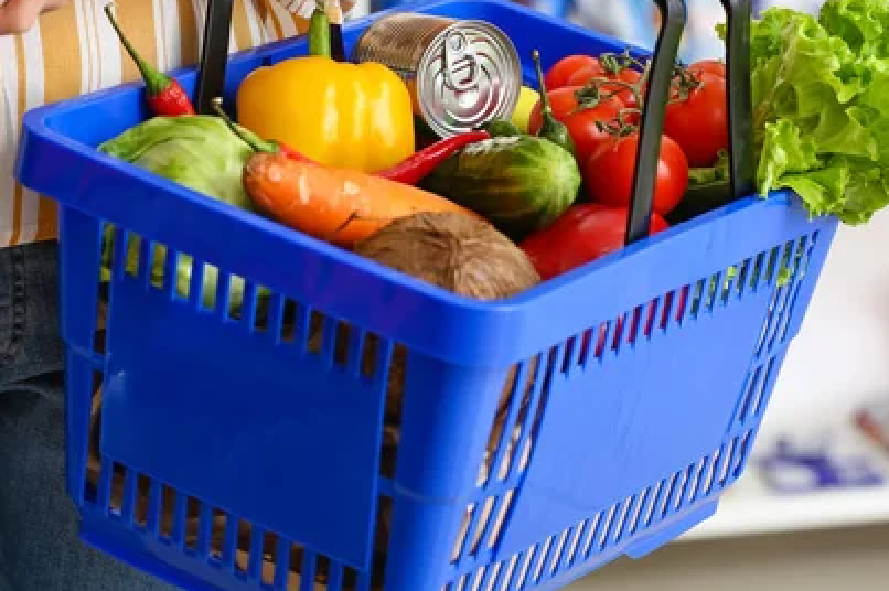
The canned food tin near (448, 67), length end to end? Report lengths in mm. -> Around 105 millimeters
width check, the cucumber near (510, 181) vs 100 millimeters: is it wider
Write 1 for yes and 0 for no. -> 0
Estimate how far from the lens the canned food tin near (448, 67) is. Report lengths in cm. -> Around 174.9 centimeters
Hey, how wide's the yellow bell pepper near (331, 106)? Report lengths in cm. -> Around 9.0 centimeters
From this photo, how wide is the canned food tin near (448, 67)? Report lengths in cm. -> Around 7.0 centimeters
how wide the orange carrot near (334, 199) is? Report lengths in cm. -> Around 4.1 centimeters
